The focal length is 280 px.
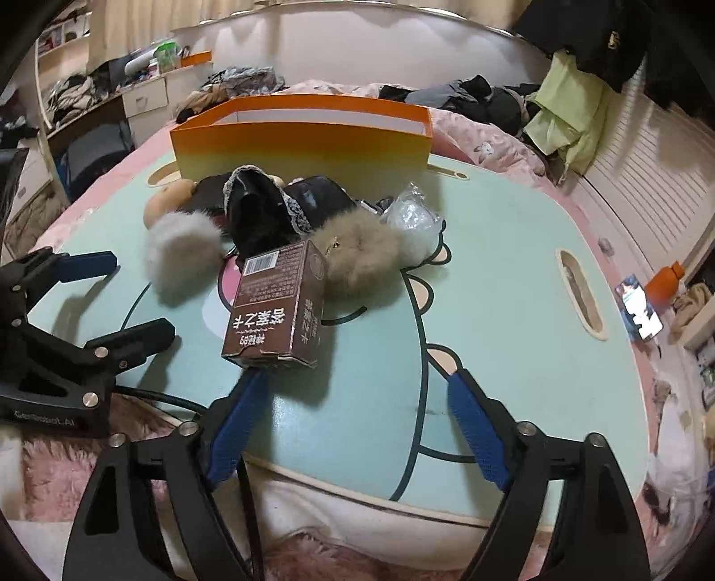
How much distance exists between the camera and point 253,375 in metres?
0.10

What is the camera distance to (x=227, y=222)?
0.444 ft

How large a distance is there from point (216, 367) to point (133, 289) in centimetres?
9.6

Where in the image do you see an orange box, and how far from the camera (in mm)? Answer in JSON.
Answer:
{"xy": [304, 143], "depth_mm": 187}

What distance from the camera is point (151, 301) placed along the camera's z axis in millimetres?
140

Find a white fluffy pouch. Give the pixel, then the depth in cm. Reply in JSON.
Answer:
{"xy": [183, 257], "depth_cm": 14.9}

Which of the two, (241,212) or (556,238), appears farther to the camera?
(556,238)

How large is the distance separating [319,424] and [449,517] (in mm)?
73

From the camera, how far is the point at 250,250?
145 mm

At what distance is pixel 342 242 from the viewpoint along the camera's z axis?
140 mm

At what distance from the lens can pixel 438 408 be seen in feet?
0.39

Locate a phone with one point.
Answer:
(639, 309)

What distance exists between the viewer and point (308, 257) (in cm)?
12.6

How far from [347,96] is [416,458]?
330 mm

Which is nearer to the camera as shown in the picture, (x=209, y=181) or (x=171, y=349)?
(x=171, y=349)

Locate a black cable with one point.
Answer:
(170, 400)

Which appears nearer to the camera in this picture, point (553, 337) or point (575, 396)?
point (575, 396)

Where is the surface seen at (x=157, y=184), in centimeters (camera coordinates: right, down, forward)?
(-22.7, -12.8, 23.4)

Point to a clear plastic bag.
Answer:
(414, 219)

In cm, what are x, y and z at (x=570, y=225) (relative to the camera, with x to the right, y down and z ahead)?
(25.9, -8.5, 24.6)

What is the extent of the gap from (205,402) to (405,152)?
198mm

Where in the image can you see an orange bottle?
[666,282]

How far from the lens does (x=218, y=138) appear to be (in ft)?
0.64
